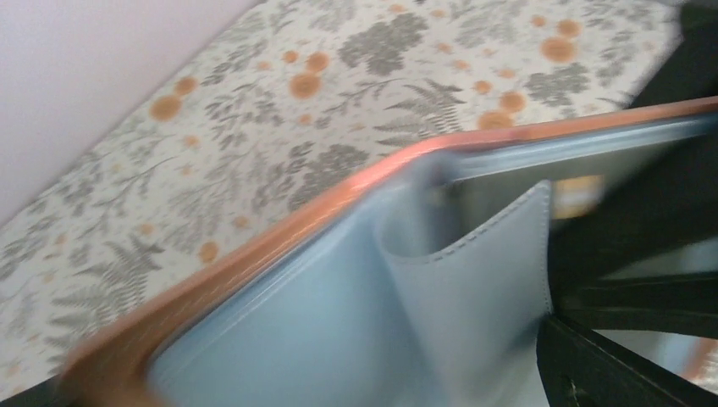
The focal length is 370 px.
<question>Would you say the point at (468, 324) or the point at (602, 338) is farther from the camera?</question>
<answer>the point at (468, 324)</answer>
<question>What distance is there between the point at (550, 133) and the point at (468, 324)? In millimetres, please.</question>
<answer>52mm</answer>
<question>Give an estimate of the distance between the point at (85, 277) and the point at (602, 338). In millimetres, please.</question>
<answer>461mm</answer>
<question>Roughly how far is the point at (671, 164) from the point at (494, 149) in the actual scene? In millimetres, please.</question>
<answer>34mm</answer>
